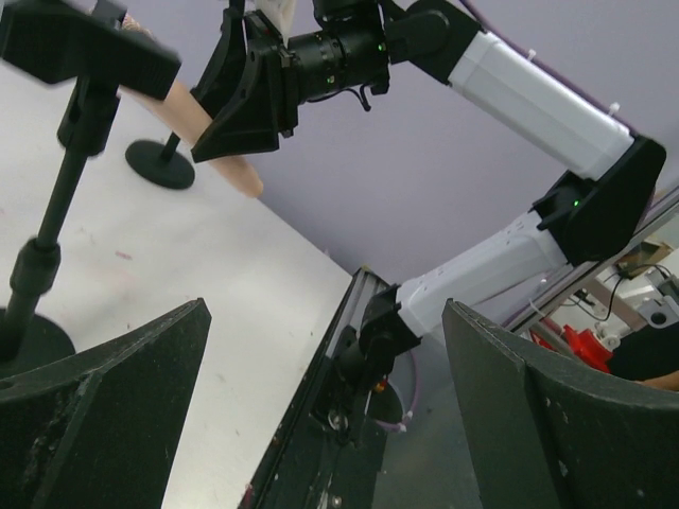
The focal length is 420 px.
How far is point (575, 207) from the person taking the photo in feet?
1.333

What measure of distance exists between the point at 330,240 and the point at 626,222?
548 mm

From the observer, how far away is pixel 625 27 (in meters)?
0.606

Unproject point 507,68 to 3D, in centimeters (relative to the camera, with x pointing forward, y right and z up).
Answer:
(37.1, 14.9, 17.2)

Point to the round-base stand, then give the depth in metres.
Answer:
(58, 202), 0.253 metres

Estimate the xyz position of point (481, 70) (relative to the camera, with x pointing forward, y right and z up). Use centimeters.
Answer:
(37.5, 12.6, 17.2)

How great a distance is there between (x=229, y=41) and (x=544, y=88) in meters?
0.286

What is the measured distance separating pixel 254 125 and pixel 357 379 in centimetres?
35.9

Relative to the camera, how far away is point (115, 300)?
1.497 ft

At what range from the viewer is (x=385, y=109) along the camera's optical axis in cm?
73.3

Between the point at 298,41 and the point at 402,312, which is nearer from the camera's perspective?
the point at 298,41

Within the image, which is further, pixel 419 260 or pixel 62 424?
pixel 419 260

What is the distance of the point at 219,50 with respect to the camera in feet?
1.229

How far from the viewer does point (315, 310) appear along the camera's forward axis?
26.56 inches

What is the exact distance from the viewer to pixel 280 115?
1.242 feet

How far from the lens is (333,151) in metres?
0.783

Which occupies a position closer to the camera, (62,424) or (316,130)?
(62,424)

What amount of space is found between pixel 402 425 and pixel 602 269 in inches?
17.23
